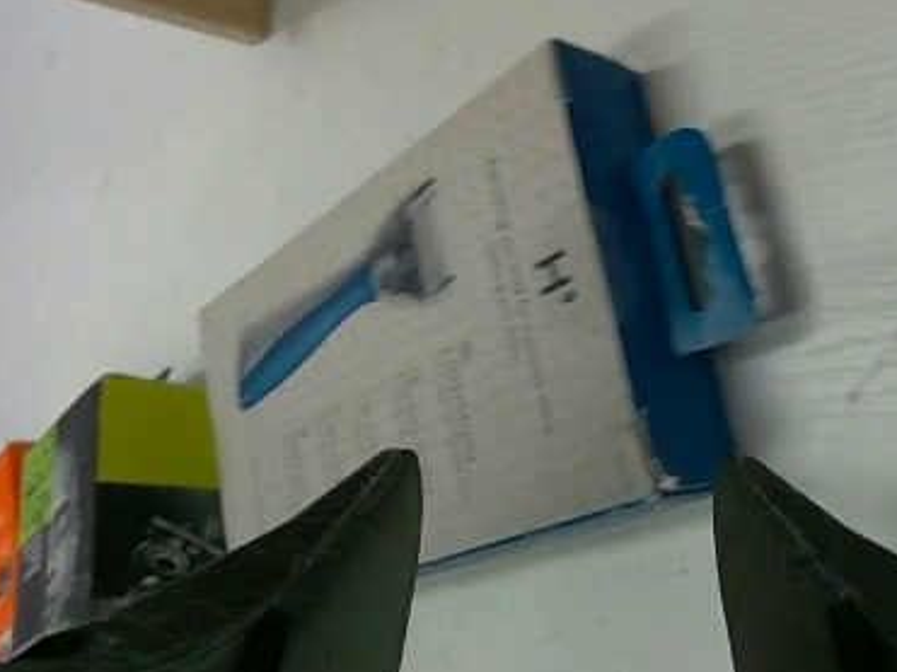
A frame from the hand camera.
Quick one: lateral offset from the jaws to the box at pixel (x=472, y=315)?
left by 2.1 cm
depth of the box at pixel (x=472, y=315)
24.0 cm
